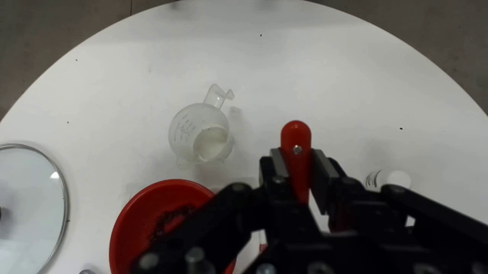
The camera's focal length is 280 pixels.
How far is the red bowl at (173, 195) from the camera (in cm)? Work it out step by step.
Physical size ≈ 13.6 cm
Opposite edges: (109, 253), (190, 181)
Size in the image = √((190 - 109)² + (253 - 181)²) = 108 px
Depth = focal length × physical size / size in the image = 280 × 13.6 / 108 = 35.3 cm
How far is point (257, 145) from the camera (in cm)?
44.2
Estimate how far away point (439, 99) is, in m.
0.418
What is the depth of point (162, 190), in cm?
37.2
